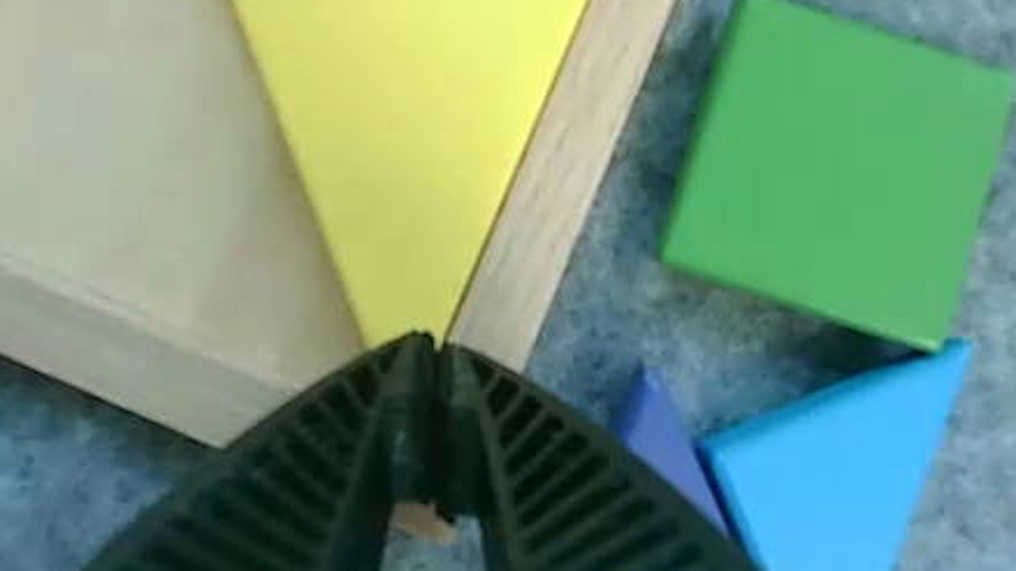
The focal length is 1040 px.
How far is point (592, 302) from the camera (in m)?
0.13
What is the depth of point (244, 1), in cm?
12.7
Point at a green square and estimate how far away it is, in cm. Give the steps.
Position in the image: (833, 191)
Opposite edges: (699, 126), (980, 214)
Size in the image = √((980 − 699)² + (214 − 126)²) = 294 px
Physical size ≈ 3.5 cm
Depth = focal length × physical size / size in the image = 1040 × 3.5 / 294 = 12.4 cm
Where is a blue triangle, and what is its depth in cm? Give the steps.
Position in the image: (817, 476)
Opposite edges: (721, 434), (915, 504)
Size in the image = √((915 − 721)² + (504 − 434)²) = 206 px
Physical size ≈ 2.4 cm
Depth = focal length × physical size / size in the image = 1040 × 2.4 / 206 = 12.1 cm
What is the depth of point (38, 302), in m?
0.13
